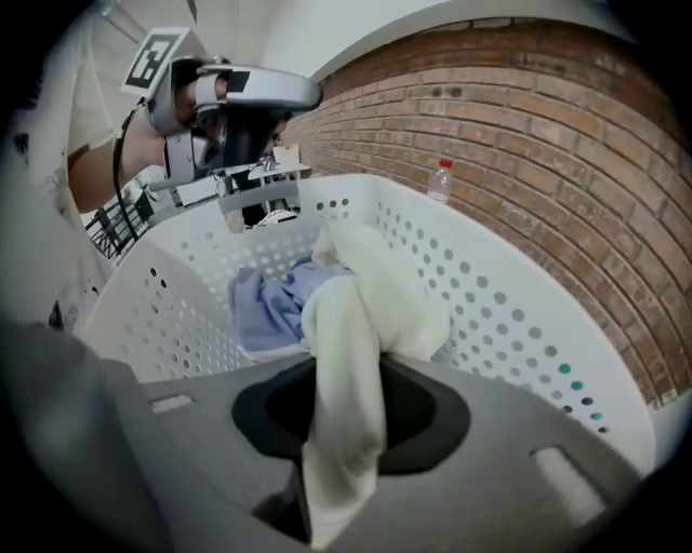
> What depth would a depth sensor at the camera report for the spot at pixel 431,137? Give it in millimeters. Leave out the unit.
418
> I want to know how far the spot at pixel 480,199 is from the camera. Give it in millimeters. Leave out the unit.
378
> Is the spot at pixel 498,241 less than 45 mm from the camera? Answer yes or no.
No
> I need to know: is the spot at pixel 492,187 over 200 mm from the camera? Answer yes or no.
Yes
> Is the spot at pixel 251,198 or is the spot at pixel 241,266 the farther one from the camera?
spot at pixel 241,266
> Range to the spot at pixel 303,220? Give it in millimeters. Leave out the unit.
176
